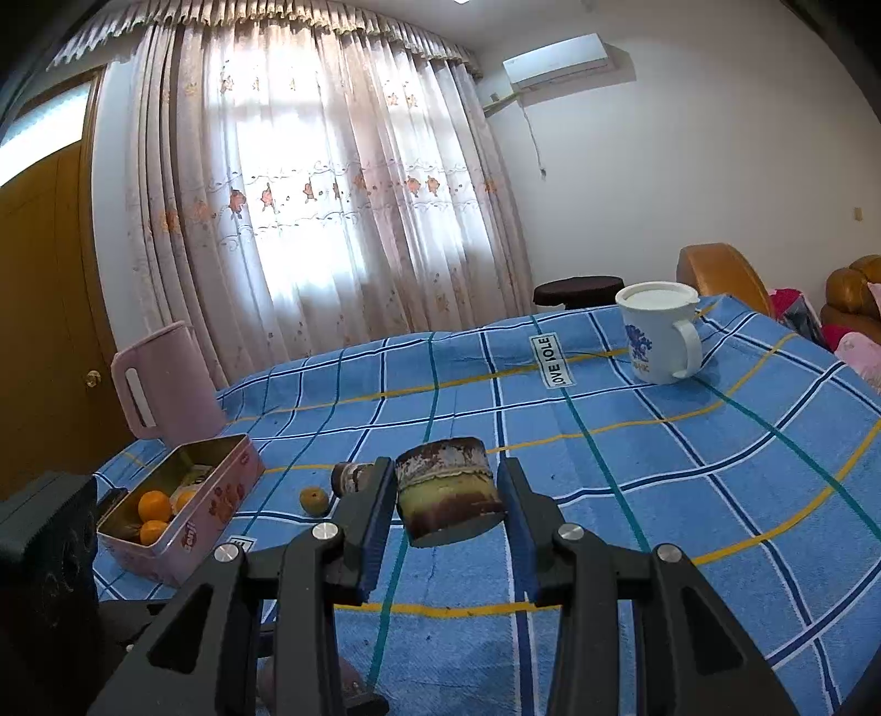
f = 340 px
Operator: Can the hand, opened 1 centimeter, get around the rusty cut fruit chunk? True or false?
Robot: False
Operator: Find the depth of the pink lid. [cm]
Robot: 42.9 centimeters
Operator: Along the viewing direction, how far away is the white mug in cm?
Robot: 29.8 centimeters
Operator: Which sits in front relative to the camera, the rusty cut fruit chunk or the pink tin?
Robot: The rusty cut fruit chunk
